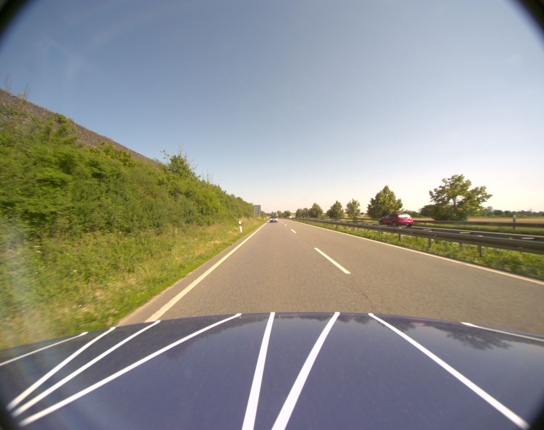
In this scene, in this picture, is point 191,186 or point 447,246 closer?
point 447,246

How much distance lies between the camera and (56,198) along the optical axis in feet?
18.7

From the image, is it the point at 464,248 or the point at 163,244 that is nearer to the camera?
the point at 464,248

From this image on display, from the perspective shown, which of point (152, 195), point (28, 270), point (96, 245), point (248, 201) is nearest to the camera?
point (28, 270)

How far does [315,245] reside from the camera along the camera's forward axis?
10.1 meters

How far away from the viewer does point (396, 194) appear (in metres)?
36.8

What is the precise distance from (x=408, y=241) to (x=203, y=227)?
15042mm

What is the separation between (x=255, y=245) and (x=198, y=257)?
4.12 m

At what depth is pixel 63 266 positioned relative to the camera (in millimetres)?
5299

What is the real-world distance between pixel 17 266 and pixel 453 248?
13.9 metres

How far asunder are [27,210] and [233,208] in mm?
27638

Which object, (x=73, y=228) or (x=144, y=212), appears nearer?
(x=73, y=228)

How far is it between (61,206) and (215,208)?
42.1 ft

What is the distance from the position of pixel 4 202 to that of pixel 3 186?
0.40 metres

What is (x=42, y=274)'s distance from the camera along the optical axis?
4738 mm

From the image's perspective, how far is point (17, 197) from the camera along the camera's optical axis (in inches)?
195

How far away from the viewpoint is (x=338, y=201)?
67.5 m

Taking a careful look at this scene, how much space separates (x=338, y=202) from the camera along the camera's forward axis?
67221 mm

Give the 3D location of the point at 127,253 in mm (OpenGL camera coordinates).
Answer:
(-5664, -1406, -7412)

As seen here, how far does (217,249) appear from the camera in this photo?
894 cm

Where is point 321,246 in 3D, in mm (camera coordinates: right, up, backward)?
(2446, -1467, -9658)

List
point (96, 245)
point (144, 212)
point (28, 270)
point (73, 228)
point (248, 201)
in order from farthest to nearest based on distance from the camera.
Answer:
point (248, 201) > point (144, 212) > point (96, 245) > point (73, 228) > point (28, 270)

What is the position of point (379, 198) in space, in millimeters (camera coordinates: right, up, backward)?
(20525, 3559, -36956)
